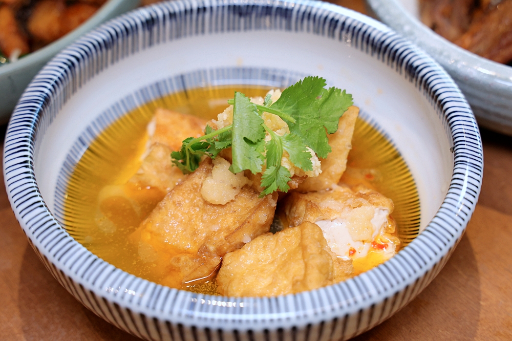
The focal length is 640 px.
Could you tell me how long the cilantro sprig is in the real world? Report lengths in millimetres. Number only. 60
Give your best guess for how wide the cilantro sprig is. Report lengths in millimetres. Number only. 35
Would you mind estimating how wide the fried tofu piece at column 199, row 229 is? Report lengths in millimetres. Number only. 30
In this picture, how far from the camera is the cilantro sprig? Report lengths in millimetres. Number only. 200
